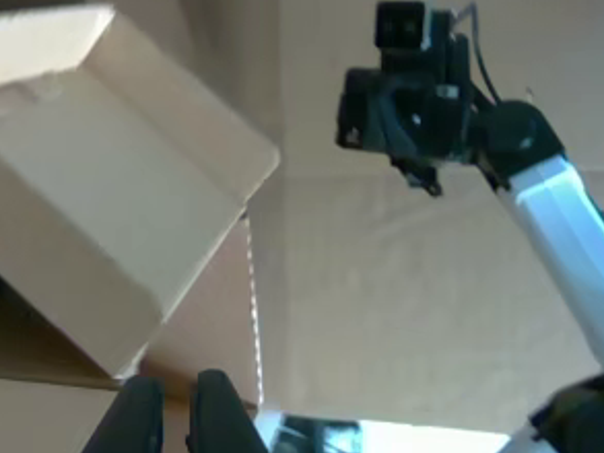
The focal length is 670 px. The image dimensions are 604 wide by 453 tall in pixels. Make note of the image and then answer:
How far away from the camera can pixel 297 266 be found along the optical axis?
109.8cm

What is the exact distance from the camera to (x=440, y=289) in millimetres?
1083

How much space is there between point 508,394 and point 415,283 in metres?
0.20

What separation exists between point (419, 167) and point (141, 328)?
0.42m

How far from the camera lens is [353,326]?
3.614 feet

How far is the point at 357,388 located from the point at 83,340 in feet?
3.04

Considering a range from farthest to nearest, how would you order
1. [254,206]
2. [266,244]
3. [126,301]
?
1. [266,244]
2. [254,206]
3. [126,301]

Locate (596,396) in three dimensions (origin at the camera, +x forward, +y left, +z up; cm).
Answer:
(58.9, -22.5, -13.1)

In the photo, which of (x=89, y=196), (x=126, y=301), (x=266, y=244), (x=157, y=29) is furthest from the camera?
(x=266, y=244)

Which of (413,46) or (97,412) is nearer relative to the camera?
(97,412)

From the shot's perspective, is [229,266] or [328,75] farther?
[328,75]

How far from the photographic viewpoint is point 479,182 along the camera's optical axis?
41.77 inches

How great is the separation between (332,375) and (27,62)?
872 mm

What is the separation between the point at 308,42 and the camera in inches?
42.45

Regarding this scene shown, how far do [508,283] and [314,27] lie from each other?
48.6cm

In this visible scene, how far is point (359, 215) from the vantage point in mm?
1085

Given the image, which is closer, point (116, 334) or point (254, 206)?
point (116, 334)

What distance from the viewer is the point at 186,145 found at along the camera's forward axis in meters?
0.40

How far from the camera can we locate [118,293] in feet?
0.74

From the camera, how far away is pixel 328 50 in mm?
1072

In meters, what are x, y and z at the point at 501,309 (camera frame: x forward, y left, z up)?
(1.077, -0.286, -0.120)

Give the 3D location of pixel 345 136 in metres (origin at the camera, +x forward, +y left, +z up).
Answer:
(0.571, -0.034, 0.075)

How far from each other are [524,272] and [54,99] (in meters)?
0.86
